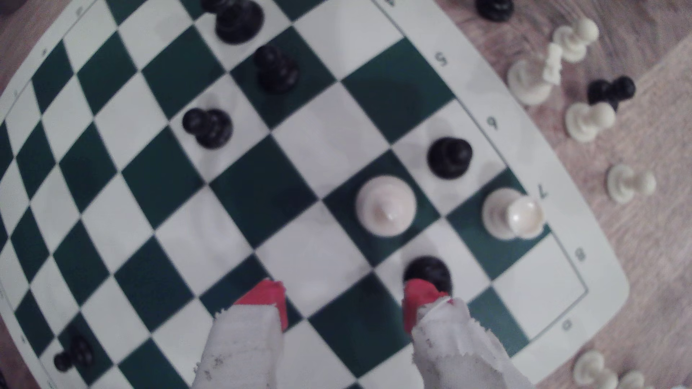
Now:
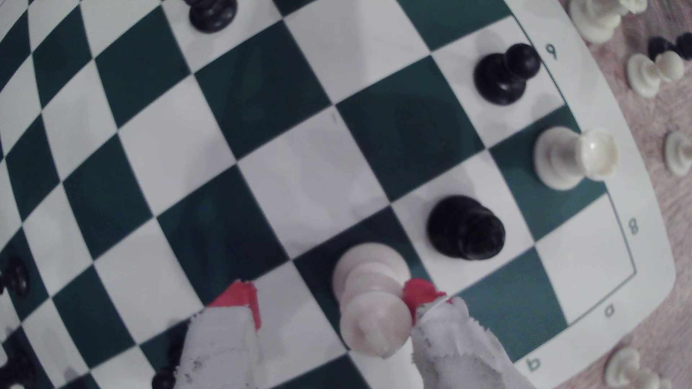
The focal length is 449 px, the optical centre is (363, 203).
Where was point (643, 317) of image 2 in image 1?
[601, 325]
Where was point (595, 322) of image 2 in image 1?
[555, 335]
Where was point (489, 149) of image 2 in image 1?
[445, 217]
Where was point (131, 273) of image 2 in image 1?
[184, 340]
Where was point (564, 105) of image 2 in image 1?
[506, 168]
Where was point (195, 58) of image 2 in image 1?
[208, 171]
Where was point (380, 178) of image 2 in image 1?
[363, 251]
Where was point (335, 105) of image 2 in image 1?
[322, 200]
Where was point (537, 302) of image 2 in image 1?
[500, 327]
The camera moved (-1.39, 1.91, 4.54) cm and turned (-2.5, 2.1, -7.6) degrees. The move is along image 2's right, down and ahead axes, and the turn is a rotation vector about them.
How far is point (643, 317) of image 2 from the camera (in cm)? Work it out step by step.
Match in image 1: (601, 325)
Lens distortion: too large to triangulate
Depth ≈ 14.1 cm
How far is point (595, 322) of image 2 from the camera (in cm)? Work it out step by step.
Match in image 1: (555, 335)
Lens distortion: too large to triangulate
Depth ≈ 14.1 cm
